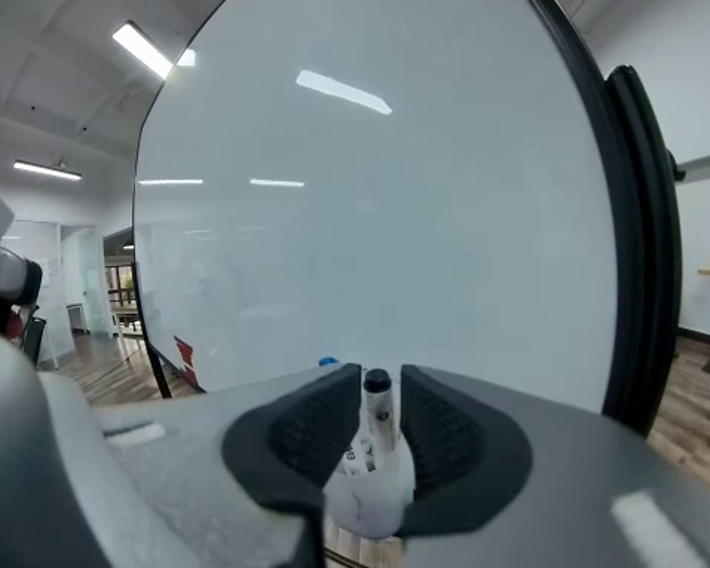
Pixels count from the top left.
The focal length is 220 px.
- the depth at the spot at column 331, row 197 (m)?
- 0.169 m
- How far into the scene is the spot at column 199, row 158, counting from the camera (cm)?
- 29.0 cm
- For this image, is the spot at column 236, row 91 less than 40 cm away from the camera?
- yes
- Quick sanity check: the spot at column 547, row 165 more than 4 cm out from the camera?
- yes
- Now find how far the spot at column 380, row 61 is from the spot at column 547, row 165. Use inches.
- 5.8 in
